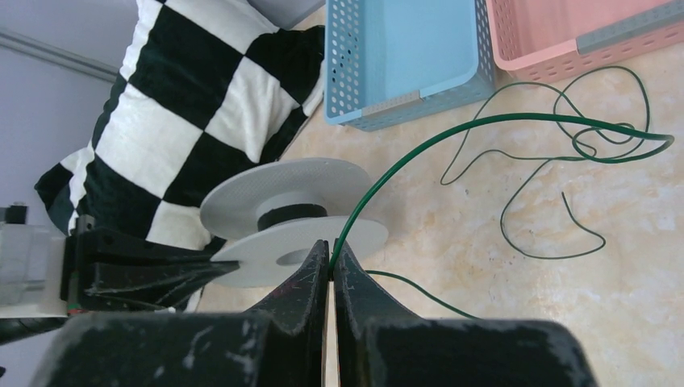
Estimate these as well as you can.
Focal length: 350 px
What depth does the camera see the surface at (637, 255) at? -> 307 millimeters
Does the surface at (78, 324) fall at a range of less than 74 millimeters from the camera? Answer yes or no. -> yes
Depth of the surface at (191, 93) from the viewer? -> 570 millimeters
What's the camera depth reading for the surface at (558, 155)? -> 359 millimeters
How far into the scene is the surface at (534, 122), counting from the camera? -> 379 millimeters
